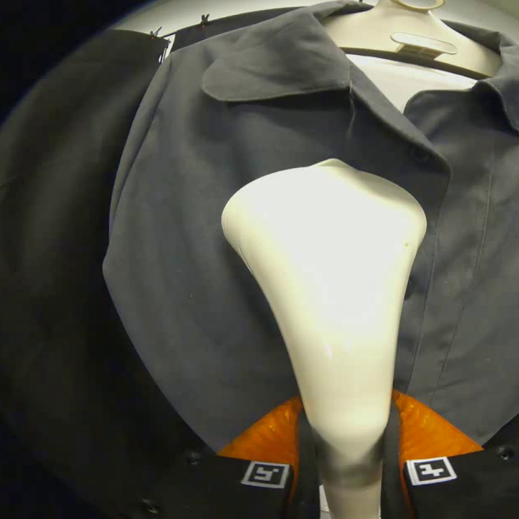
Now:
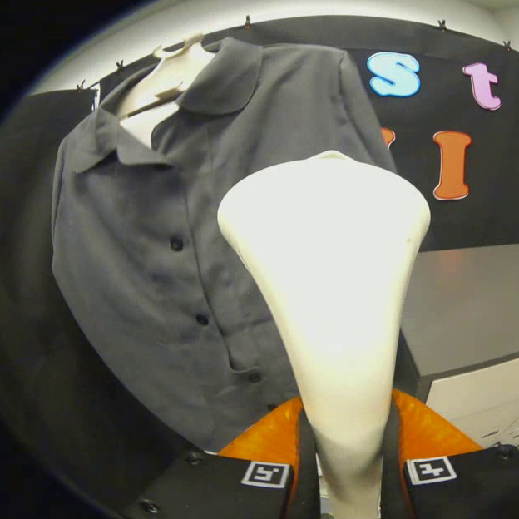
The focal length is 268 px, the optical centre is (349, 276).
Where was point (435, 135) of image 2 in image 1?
hidden
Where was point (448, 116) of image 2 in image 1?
out of view
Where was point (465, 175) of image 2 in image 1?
out of view
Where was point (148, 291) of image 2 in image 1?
hidden
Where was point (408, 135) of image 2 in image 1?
hidden
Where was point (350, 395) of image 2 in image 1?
moved
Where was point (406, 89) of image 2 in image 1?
hidden
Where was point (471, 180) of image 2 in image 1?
out of view
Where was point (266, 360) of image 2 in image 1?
hidden
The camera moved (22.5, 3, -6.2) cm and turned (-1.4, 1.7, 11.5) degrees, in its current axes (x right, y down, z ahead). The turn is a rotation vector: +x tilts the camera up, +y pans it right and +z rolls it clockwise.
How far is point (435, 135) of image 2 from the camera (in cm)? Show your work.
Same point in image 1: hidden, so can't triangulate
Estimated depth ≈ 88.3 cm
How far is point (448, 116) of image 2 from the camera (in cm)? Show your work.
Same point in image 1: out of view, so can't triangulate
Estimated depth ≈ 84.6 cm
